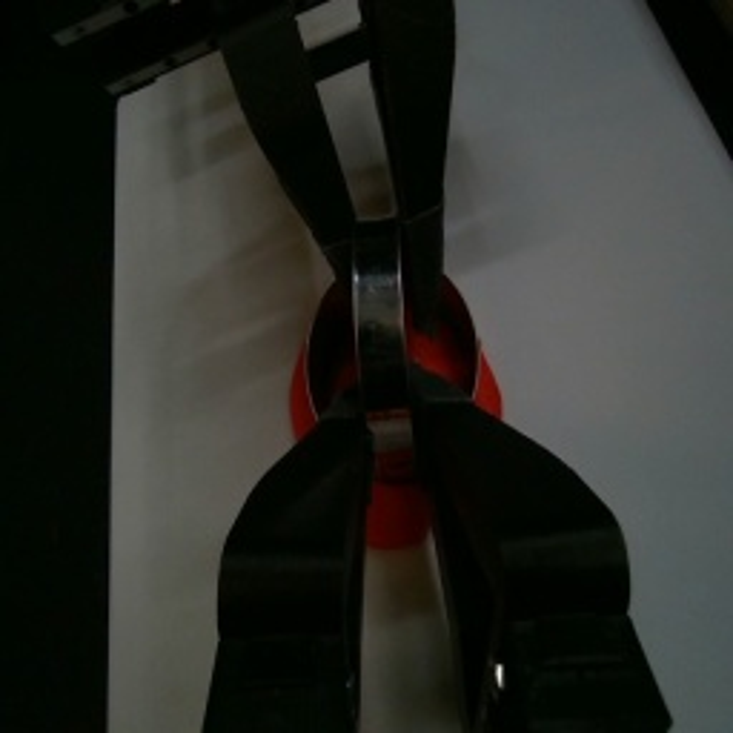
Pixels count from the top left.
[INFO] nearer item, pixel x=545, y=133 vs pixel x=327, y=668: pixel x=327, y=668
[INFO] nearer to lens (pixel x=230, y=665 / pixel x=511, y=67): pixel x=230, y=665
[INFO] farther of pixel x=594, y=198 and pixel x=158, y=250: pixel x=158, y=250
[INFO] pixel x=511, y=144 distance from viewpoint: 0.169 metres
